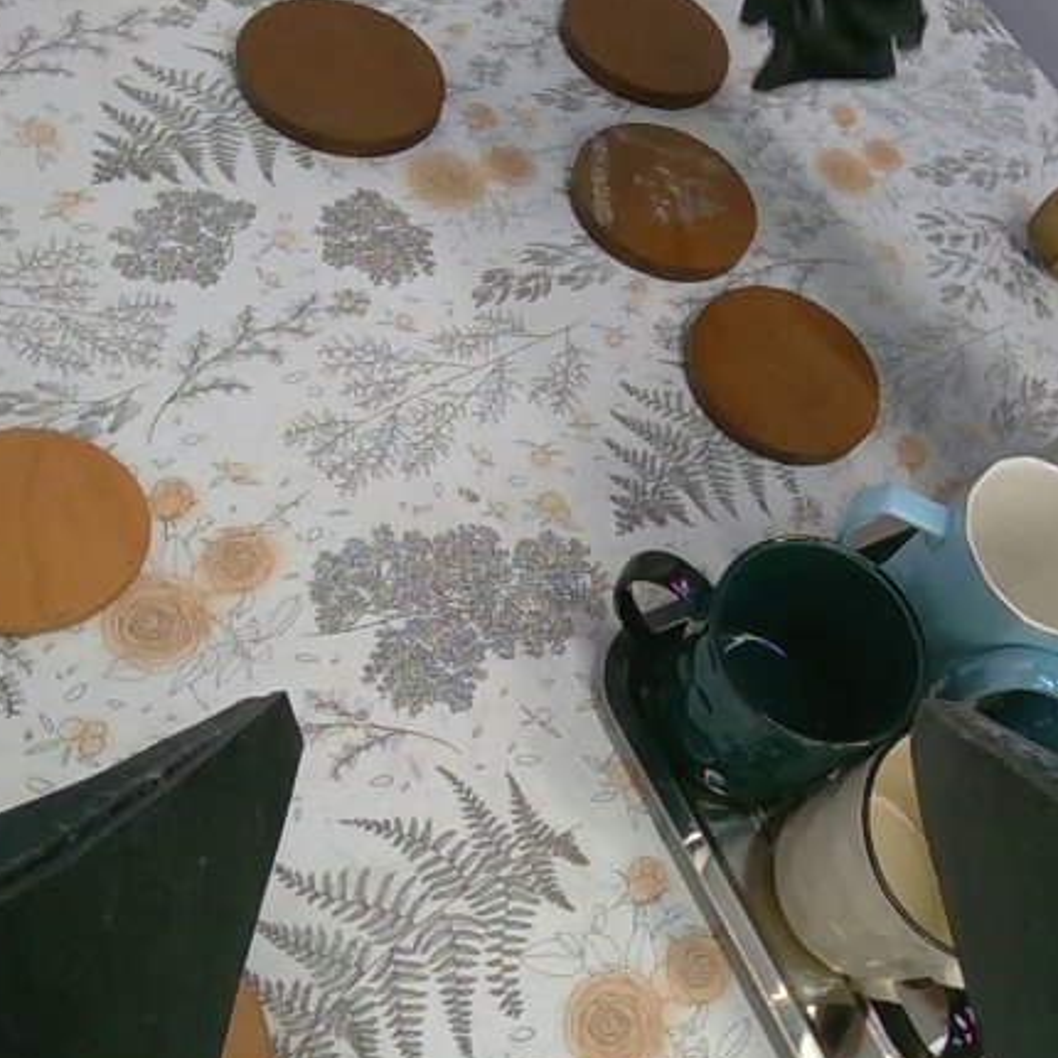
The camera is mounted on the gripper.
[request] If you cut the photo in half but wanted to keep the glossy brown coaster at (781, 370), which half would you keep, right or left?
[reply] right
[request] After exchanging the two side halves of this picture, would the left half contain the glossy brown coaster at (781, 370)?
[reply] yes
[request] Which half of the frame is the better place to drop a tool that must not touch the dark green cup, left or right?
[reply] left
